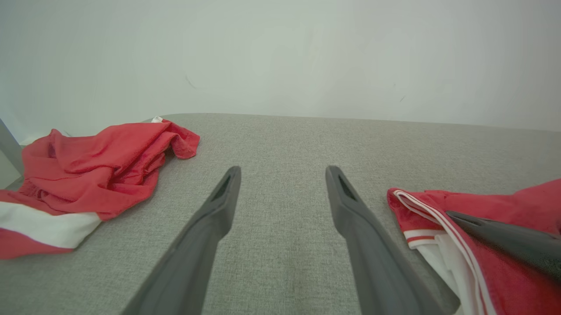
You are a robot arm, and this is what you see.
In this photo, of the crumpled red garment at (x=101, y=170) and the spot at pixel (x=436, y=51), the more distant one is the spot at pixel (x=436, y=51).
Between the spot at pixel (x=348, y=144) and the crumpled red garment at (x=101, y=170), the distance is 291 millimetres.
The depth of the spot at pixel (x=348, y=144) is 306 millimetres.
